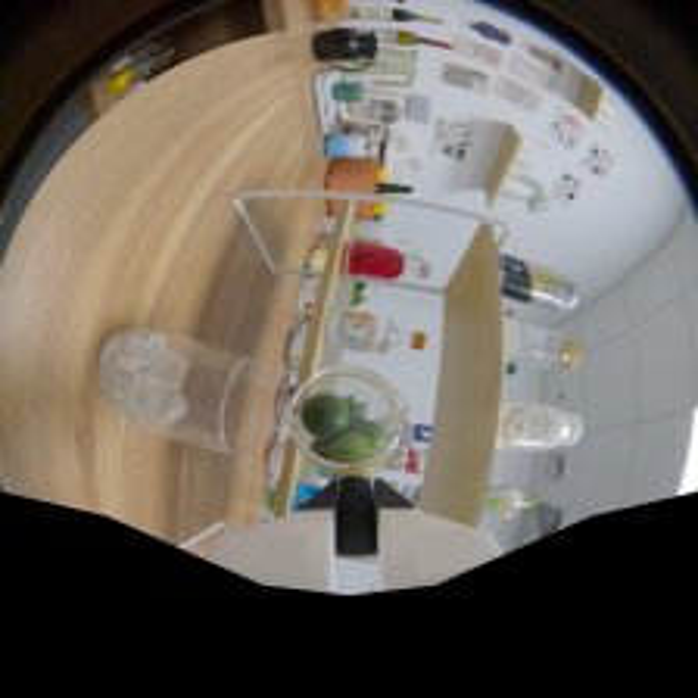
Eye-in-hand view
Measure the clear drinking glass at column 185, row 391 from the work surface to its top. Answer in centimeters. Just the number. 13.4
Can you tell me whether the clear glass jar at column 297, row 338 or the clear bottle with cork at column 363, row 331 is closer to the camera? clear bottle with cork
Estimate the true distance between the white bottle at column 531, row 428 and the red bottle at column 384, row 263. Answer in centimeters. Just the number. 23.2
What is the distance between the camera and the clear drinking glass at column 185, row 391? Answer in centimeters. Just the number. 12.8
